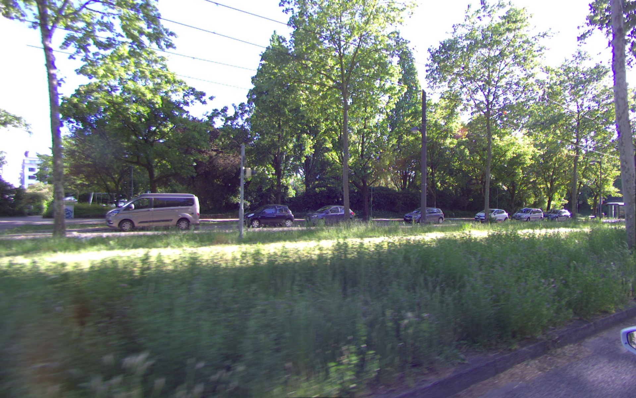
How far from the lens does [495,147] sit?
3464 centimetres

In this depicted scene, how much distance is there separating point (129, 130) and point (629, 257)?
22.9 metres

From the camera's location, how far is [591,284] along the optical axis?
418 centimetres

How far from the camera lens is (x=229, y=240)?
1116 centimetres

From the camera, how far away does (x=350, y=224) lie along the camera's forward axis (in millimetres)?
16469

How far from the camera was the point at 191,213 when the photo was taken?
64.7ft

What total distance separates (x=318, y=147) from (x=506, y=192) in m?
34.4

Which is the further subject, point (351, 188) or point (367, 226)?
point (351, 188)

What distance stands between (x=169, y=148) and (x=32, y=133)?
942 cm

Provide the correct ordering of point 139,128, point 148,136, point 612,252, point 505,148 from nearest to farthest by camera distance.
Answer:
1. point 612,252
2. point 139,128
3. point 148,136
4. point 505,148

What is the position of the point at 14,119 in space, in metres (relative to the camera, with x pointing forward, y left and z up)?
(22.92, 21.49, 5.53)

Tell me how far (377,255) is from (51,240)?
950 cm

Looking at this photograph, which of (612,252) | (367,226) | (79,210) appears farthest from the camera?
(79,210)

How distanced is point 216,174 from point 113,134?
16521 millimetres

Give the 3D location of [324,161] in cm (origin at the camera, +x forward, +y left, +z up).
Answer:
(3945, -45, 470)

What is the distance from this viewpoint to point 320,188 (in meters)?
35.8

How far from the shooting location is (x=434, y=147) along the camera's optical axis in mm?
32560

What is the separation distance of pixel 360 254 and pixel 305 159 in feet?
112

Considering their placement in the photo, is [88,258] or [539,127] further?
[539,127]

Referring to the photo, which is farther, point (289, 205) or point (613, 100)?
point (289, 205)

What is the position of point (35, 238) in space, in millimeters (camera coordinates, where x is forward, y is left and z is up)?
(9763, 8531, -1075)

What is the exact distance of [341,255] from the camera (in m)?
5.08

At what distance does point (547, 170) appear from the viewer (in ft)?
146
